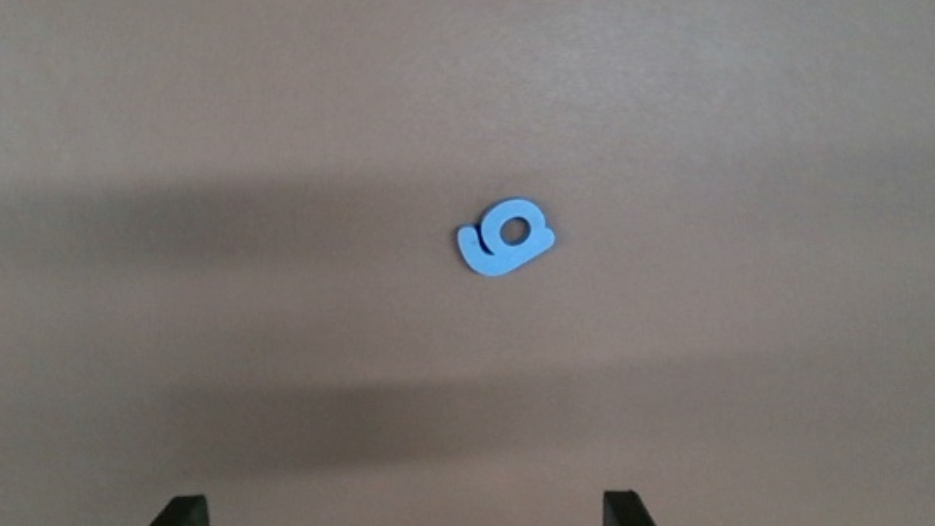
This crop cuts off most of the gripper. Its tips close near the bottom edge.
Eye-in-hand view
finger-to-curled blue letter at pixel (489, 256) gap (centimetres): 11
